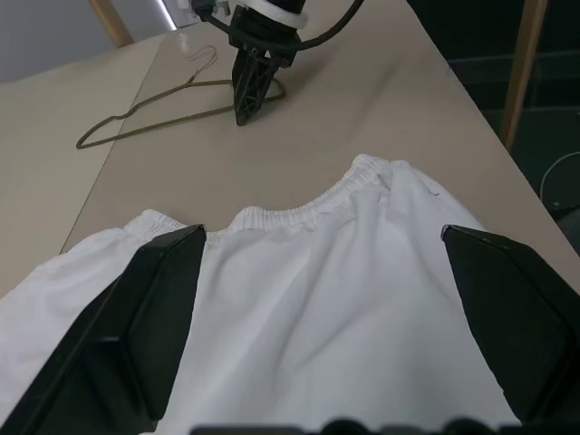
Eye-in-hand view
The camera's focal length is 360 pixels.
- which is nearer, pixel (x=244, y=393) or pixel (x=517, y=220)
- In the depth comparison of pixel (x=244, y=393) and pixel (x=517, y=220), the closer one is pixel (x=244, y=393).
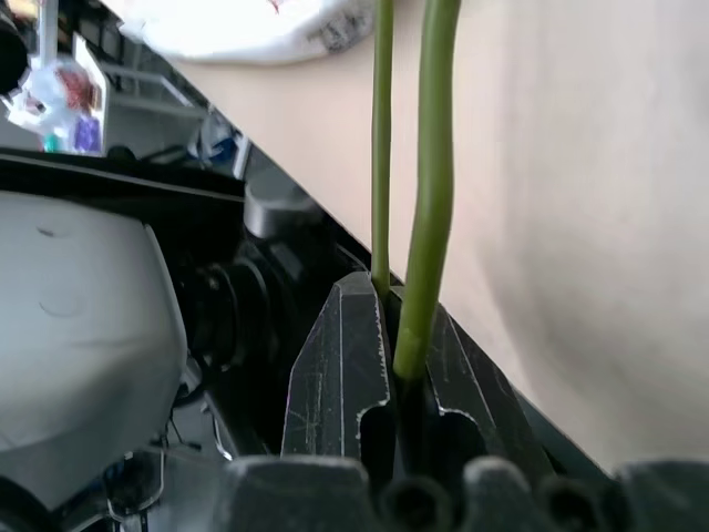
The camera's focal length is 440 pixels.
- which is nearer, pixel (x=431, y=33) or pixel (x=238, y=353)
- In the depth comparison of pixel (x=431, y=33) and pixel (x=238, y=353), the closer one is pixel (x=431, y=33).
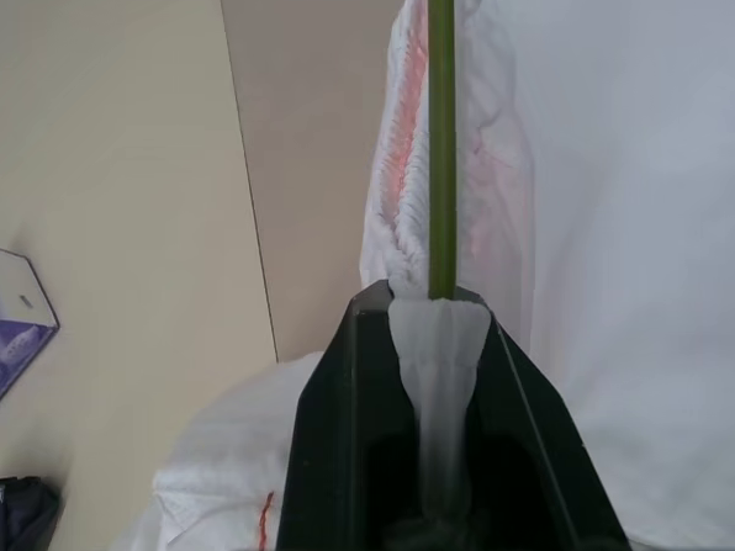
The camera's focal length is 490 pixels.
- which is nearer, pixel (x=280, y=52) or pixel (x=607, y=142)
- In the depth comparison of pixel (x=280, y=52) and pixel (x=607, y=142), the closer one is pixel (x=607, y=142).
